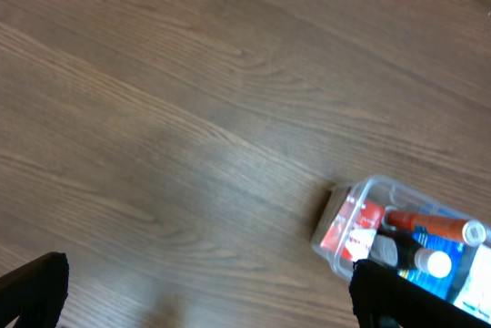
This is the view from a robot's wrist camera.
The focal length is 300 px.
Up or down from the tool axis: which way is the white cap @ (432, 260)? down
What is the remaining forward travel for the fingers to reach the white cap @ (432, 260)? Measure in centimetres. 18.9 centimeters
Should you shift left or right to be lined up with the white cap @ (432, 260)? right
